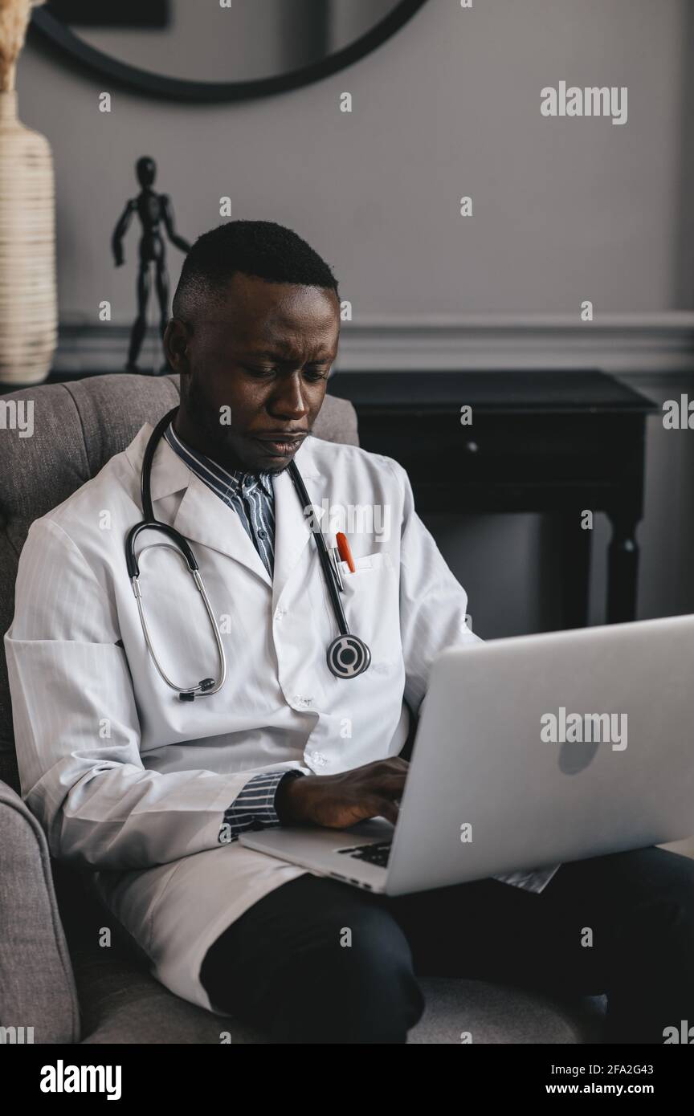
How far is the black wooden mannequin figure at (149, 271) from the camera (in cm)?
411.4
